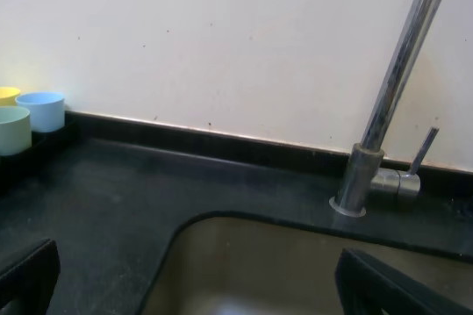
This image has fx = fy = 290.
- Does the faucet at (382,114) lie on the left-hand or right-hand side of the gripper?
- right
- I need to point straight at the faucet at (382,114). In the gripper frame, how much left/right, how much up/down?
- right 21.1 cm and down 3.9 cm
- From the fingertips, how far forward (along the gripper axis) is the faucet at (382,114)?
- around 25.5 cm
